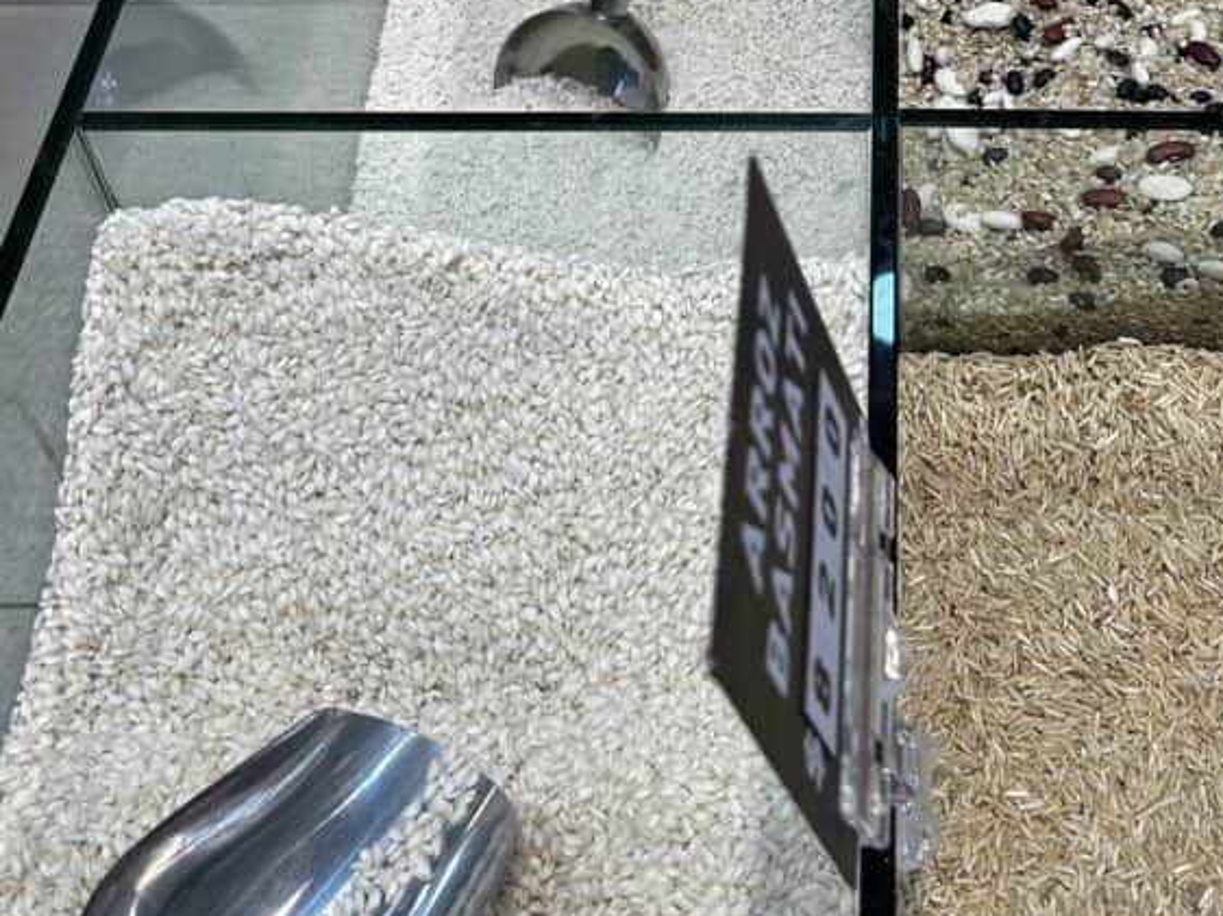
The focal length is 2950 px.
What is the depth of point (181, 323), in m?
0.904
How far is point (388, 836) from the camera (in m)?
0.805
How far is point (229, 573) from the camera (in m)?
0.859
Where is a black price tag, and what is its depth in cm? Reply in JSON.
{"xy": [786, 527], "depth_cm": 73.7}
